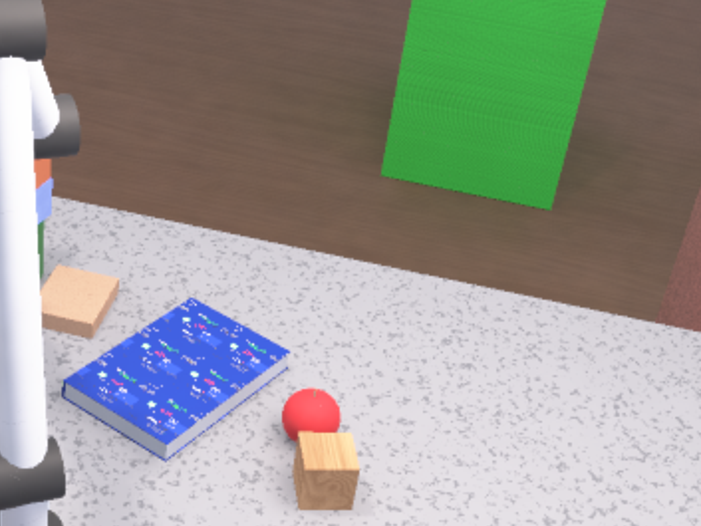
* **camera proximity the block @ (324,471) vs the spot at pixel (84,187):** The block @ (324,471)
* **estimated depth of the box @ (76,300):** 1.5 m
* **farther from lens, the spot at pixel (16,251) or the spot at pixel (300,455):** The spot at pixel (300,455)
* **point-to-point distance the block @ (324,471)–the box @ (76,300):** 0.4 m
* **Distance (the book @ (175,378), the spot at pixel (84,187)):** 1.6 m
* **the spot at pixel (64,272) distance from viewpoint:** 1.6 m
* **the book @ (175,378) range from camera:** 1.4 m
